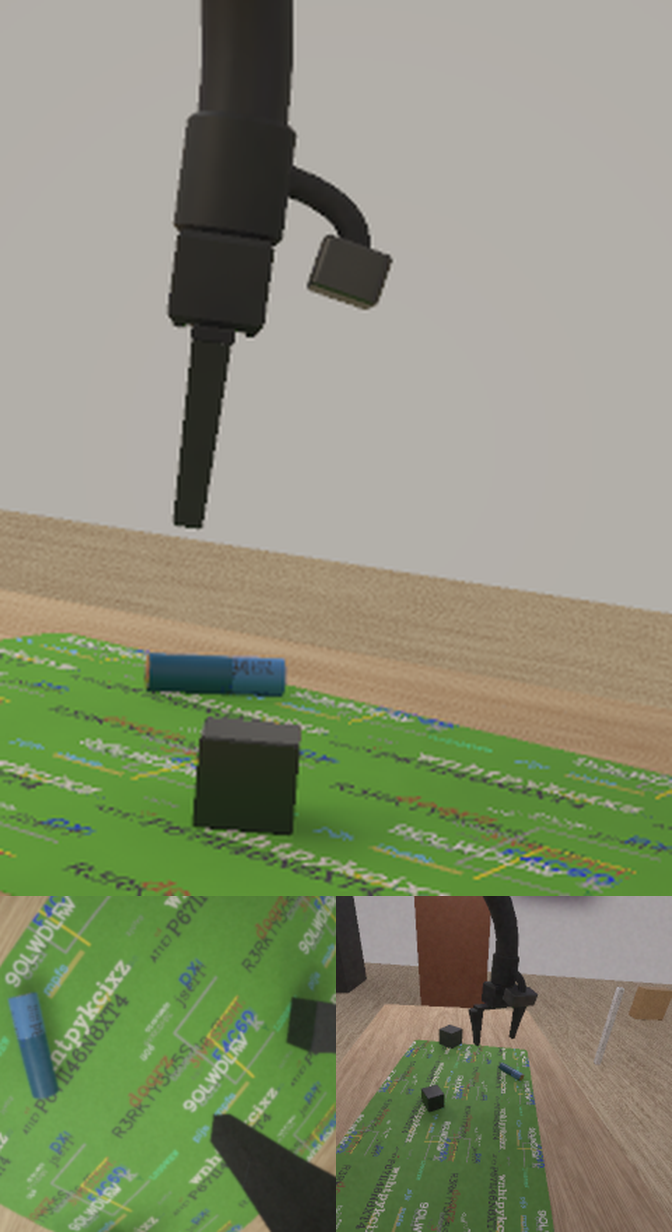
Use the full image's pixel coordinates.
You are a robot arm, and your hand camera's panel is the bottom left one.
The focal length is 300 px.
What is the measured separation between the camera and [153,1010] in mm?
189

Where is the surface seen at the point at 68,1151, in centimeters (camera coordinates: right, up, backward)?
(-7.2, -6.6, -20.4)

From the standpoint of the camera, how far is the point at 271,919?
7.53 inches

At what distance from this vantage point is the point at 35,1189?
20.7 cm

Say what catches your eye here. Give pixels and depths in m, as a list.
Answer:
- block [316, 1026]: 0.185 m
- battery [33, 1045]: 0.160 m

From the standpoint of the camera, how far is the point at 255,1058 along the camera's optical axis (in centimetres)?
21.7

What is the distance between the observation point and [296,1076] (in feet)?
0.761

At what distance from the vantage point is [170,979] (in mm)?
186

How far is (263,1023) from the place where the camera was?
211 mm

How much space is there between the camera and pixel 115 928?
169 mm
